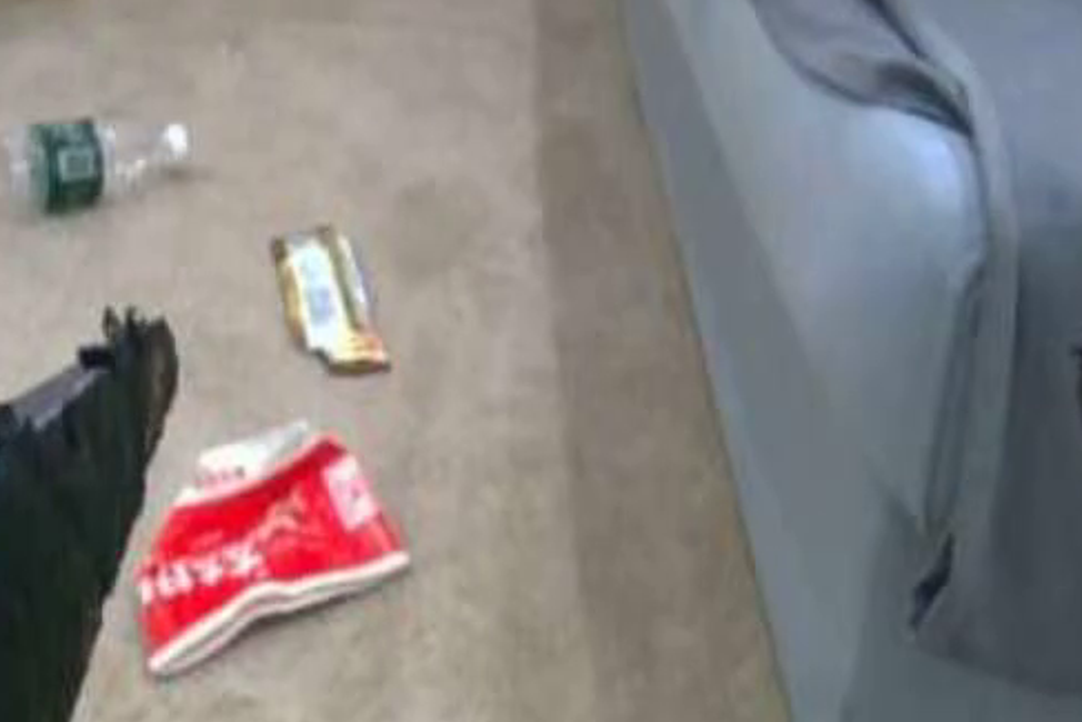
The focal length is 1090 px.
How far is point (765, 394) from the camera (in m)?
0.674
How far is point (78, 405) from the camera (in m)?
0.092
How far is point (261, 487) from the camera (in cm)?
68.0
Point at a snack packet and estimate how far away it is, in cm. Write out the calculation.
Pixel: (267, 545)
Edge pixels: (136, 588), (370, 481)
Size in pixels = √((370 - 136)² + (588 - 481)²) = 257 px
Actual size ≈ 15.3 cm
Distance = focal length × actual size / size in pixels = 1090 × 15.3 / 257 = 64.9 cm
